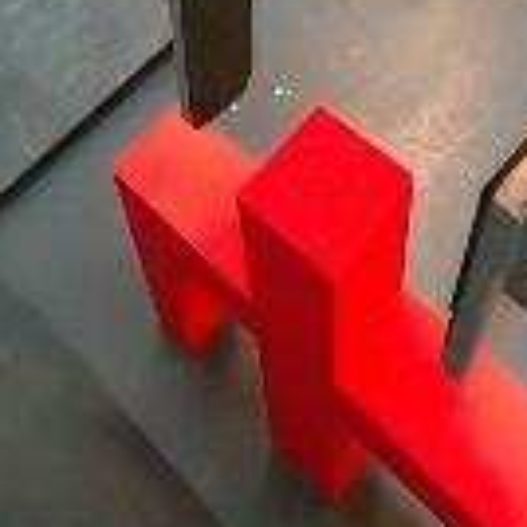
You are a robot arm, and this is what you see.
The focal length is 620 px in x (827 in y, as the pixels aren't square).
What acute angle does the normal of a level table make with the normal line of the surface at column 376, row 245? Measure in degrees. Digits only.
88
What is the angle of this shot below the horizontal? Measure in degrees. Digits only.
50
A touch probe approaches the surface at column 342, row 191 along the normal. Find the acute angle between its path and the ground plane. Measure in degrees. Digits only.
89
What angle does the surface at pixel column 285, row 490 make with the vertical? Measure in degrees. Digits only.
90
